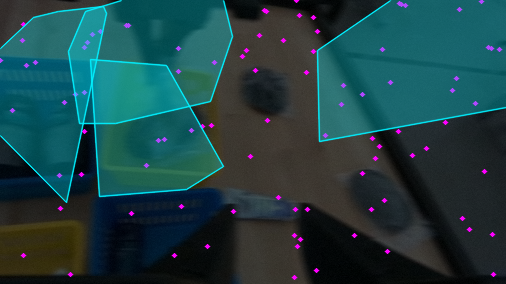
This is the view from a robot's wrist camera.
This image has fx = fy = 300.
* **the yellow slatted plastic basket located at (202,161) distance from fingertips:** 222 mm.
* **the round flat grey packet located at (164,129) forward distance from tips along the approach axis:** 220 mm.
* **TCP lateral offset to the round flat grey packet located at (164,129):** Left 90 mm.
